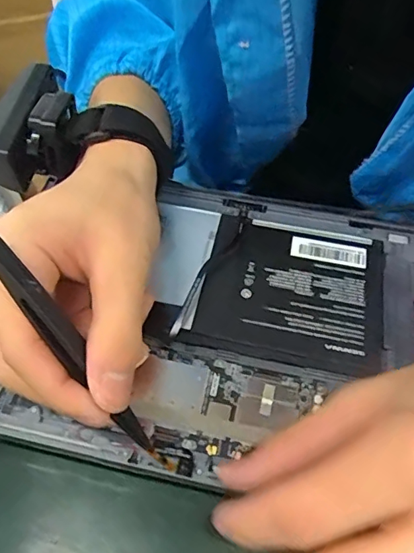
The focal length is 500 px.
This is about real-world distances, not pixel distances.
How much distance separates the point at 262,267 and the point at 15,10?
3.583 ft

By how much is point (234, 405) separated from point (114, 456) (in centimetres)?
5.9

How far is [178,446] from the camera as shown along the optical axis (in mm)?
232

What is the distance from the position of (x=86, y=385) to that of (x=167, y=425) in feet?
0.185

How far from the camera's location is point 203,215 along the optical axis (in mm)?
307

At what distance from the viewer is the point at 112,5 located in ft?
1.009

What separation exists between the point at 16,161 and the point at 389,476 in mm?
221

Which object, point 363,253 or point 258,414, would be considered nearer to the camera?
point 258,414

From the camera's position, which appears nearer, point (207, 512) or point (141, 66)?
point (207, 512)

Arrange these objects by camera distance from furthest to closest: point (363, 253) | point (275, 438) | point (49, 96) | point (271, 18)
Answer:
point (363, 253) → point (49, 96) → point (271, 18) → point (275, 438)

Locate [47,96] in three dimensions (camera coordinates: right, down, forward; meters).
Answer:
(-0.086, -0.098, 0.262)

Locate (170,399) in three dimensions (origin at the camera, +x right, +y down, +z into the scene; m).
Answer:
(-0.018, 0.059, 0.245)

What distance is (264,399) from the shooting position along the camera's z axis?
9.61 inches

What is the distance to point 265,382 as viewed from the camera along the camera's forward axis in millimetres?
250

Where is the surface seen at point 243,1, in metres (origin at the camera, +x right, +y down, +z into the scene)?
(0.018, -0.131, 0.229)

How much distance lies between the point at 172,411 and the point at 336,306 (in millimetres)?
104

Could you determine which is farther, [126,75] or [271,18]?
[126,75]

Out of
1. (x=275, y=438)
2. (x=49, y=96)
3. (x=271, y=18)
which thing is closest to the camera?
(x=275, y=438)

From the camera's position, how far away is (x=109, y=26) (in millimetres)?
316

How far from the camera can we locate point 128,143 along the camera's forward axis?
0.257m

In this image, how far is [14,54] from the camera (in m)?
0.935

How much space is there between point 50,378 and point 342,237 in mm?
192

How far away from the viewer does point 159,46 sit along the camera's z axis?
30.8 cm
